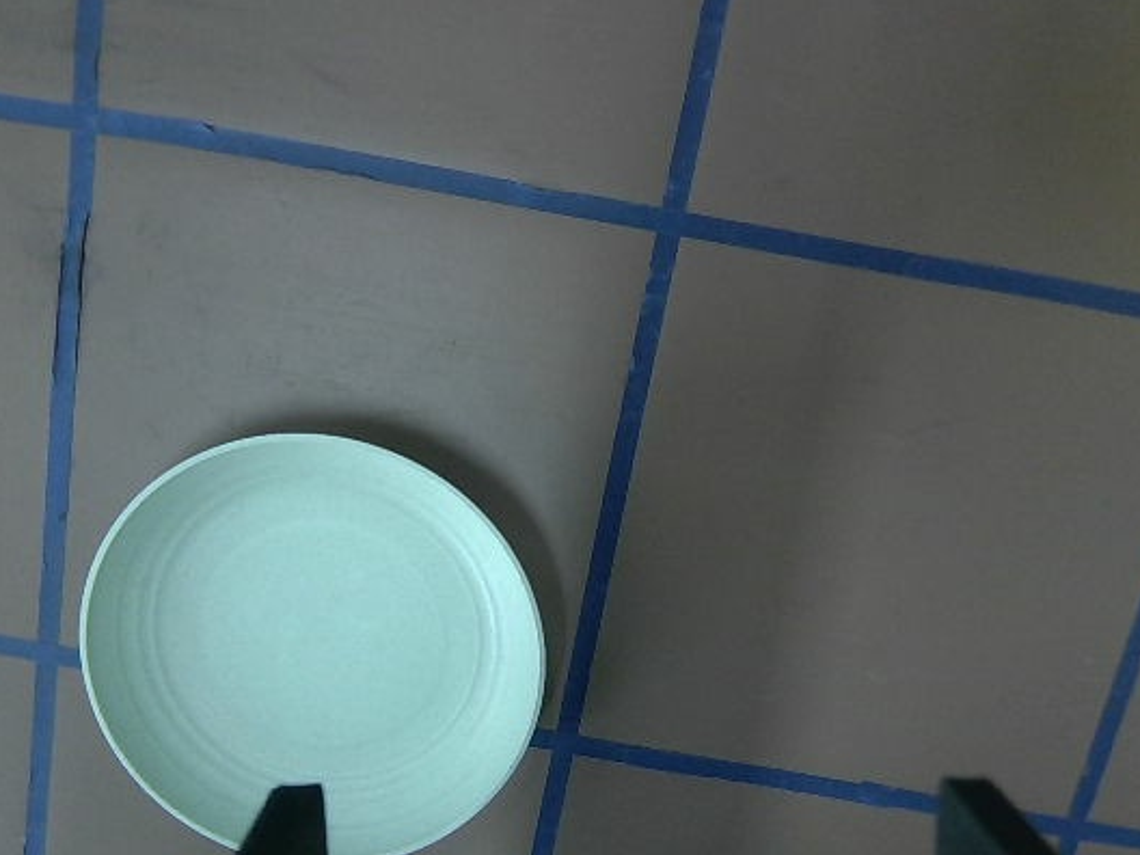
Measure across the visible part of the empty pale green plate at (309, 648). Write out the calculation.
Actual span ≈ 20.0 cm
Edge pixels: (80, 605), (543, 689)
Span in the image = √((543 − 80)² + (689 − 605)²) = 471 px
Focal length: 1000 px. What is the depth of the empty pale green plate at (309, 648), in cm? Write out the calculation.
Distance = focal length × actual span / span in the image = 1000 × 20.0 / 471 = 42.5 cm
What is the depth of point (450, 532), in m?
0.434
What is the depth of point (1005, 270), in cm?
40.8
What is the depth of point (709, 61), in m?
0.392
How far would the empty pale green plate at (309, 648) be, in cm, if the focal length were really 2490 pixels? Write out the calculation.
Distance = focal length × actual span / span in the image = 2490 × 20.0 / 471 = 105.7 cm
